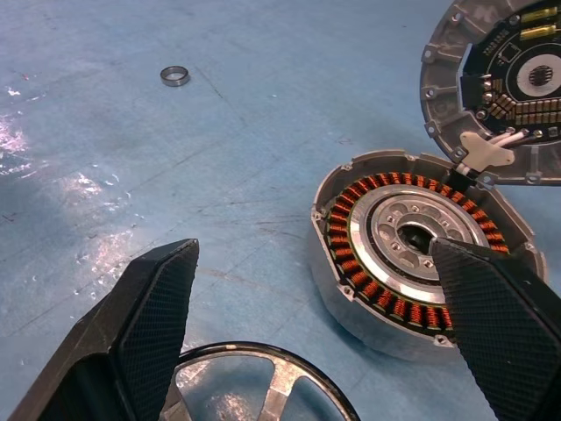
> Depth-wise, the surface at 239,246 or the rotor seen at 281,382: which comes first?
the rotor seen at 281,382
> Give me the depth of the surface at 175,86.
~0.241 m
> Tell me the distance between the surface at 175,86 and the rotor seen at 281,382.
~0.201 m
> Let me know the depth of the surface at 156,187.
~0.187 m
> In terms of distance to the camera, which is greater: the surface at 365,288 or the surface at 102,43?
the surface at 102,43
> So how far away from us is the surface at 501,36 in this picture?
~0.141 m
